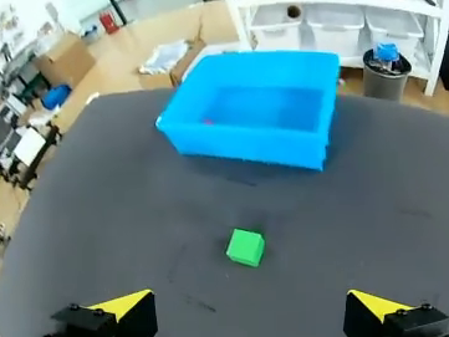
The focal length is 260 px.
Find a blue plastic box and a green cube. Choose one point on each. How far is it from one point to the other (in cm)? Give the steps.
Blue plastic box: at (255, 106), depth ≈ 39.5 cm
Green cube: at (246, 245), depth ≈ 26.7 cm
Offset in the image plane ≈ 19.6 cm
Depth offset = 39.5 - 26.7 = 12.8 cm
Distance = √(offset in the image plane² + depth offset²) = √(19.6² + 12.8²) = 23.4 cm
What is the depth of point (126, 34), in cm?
271.9
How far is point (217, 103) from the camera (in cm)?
41.8
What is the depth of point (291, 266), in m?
0.275
